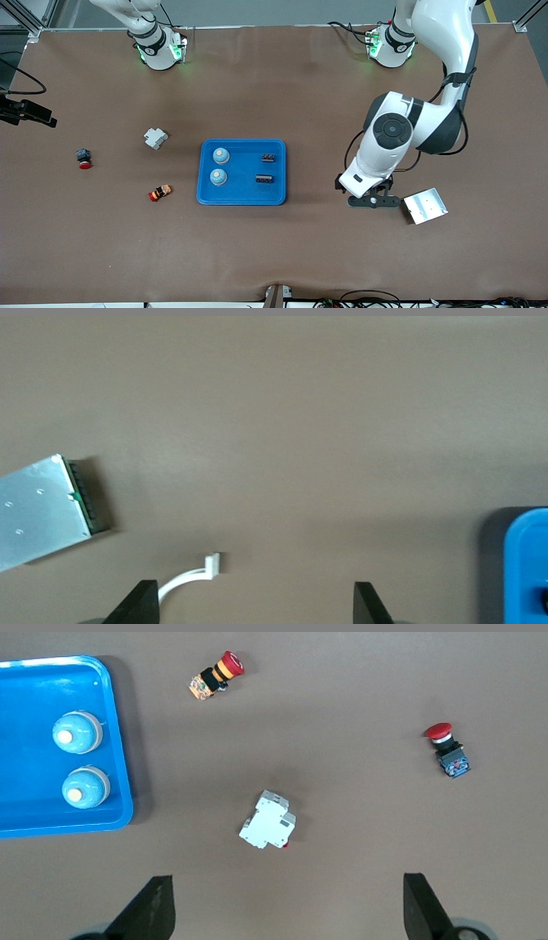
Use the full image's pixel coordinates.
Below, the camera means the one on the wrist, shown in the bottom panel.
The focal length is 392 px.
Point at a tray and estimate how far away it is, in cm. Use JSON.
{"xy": [28, 698], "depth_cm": 58.8}
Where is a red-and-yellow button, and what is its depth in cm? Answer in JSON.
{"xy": [214, 677], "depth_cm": 55.3}
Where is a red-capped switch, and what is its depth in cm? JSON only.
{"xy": [448, 750], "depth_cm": 57.4}
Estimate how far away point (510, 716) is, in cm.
58.5
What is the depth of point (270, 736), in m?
0.596
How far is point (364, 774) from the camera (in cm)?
60.7
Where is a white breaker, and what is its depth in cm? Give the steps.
Position in the image: (267, 822)
Opposite edges: (257, 847), (285, 799)
Size in the image = sqrt((285 - 257)^2 + (847 - 799)^2) = 56 px
Actual size ≈ 8.4 cm
Depth = focal length * actual size / size in the image = 392 * 8.4 / 56 = 58.8 cm
